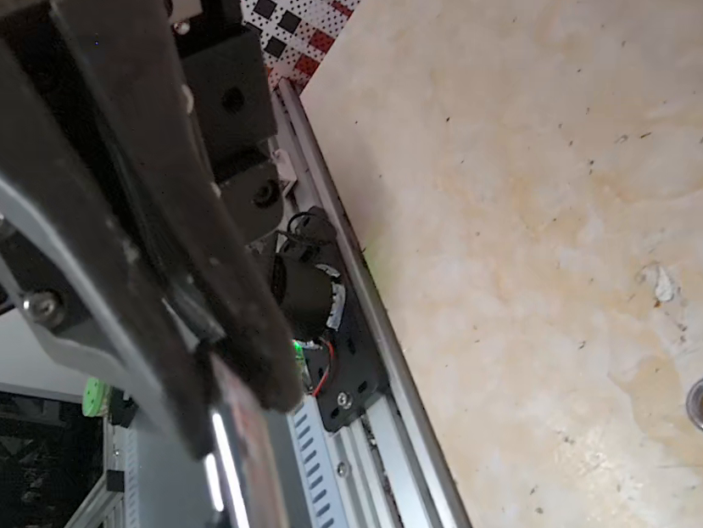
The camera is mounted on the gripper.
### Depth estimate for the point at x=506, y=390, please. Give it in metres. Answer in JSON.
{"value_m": 0.361}

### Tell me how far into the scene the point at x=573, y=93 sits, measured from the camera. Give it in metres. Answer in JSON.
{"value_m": 0.383}

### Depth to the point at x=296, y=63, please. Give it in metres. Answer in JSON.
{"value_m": 0.695}

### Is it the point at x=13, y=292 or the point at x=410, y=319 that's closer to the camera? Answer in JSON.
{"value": "point at x=13, y=292"}

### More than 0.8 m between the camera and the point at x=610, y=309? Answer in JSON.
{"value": false}

